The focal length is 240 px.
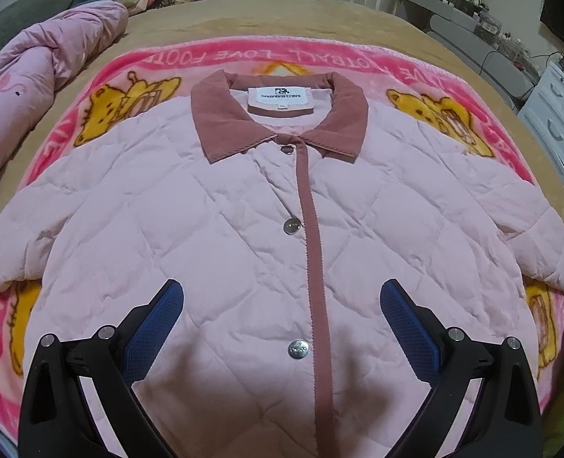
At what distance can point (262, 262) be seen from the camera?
18.7cm

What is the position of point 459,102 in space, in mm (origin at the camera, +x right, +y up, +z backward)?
(389, 268, -365)

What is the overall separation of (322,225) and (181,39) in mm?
717

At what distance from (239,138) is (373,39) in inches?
25.93

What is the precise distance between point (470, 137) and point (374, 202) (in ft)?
1.068

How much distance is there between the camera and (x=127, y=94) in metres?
0.338

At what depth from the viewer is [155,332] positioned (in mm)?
82

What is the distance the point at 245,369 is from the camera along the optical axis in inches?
5.68

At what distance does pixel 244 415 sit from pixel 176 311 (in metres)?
0.092

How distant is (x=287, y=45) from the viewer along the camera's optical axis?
1.394 feet

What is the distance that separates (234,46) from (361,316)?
561 millimetres

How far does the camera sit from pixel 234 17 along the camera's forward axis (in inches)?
24.08

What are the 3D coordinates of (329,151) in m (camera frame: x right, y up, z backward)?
(0.052, 0.084, -0.249)

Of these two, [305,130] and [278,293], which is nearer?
[278,293]

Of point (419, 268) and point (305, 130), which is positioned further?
point (305, 130)

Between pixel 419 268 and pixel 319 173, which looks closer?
pixel 419 268

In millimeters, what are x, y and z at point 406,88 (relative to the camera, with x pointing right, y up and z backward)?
(251, 278, -378)

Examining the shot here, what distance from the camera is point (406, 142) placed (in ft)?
0.859

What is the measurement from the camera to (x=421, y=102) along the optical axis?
0.359 metres

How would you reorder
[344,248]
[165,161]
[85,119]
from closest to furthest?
1. [344,248]
2. [165,161]
3. [85,119]

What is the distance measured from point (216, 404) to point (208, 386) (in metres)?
0.015

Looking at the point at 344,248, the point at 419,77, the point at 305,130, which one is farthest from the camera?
the point at 419,77

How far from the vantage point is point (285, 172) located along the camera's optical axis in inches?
9.08
